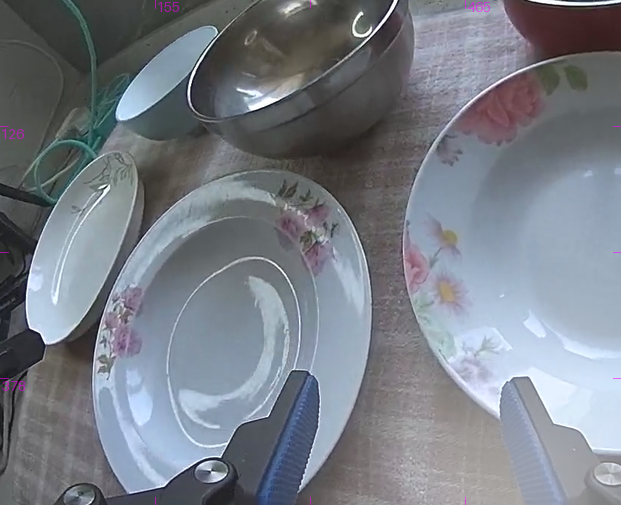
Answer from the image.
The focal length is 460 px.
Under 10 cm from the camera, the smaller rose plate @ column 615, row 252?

no

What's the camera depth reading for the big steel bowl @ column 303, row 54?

28 cm

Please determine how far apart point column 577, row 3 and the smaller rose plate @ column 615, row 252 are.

12 cm

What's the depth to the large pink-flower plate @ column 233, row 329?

25 cm

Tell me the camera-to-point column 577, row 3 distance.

16 cm

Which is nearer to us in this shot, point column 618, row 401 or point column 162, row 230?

point column 618, row 401

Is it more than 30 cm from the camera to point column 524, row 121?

no

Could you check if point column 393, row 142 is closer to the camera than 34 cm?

yes

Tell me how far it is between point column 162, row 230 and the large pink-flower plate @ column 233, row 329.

9 cm

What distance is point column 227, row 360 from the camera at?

25 cm

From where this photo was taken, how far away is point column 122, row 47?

61 cm

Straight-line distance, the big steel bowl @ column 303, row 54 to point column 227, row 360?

19 cm

